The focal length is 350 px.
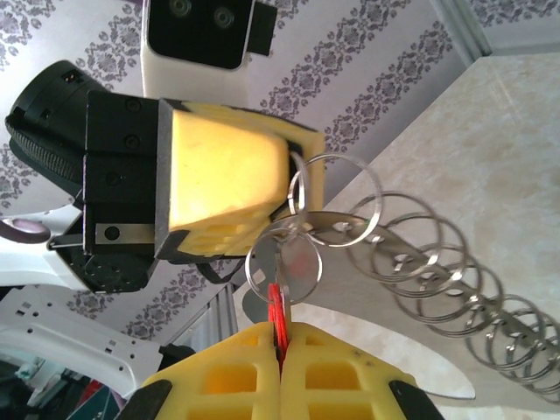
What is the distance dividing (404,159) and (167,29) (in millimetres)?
562

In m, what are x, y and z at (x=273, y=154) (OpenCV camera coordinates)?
(-0.002, -0.015, 0.085)

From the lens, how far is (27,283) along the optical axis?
0.967 feet

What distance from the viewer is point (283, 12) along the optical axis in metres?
0.620

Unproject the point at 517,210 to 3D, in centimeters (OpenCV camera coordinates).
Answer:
(28.0, -0.4, 40.2)

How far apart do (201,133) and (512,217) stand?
1.400 ft

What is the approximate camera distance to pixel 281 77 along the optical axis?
0.662m

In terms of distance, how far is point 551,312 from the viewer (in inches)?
12.24

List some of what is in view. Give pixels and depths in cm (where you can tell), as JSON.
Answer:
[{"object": "keyring", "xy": [411, 289]}, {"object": "red-tagged keys", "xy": [277, 304], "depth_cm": 8.8}]

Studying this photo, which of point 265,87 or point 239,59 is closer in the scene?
point 239,59

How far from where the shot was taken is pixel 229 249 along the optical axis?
0.416 ft

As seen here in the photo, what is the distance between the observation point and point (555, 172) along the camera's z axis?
1.306 ft

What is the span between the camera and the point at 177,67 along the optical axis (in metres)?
0.153

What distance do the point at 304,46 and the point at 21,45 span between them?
48.1cm

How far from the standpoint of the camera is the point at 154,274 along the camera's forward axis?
0.757m

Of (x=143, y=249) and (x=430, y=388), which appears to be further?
(x=430, y=388)

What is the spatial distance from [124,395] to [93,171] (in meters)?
0.393

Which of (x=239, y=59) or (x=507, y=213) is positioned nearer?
(x=239, y=59)
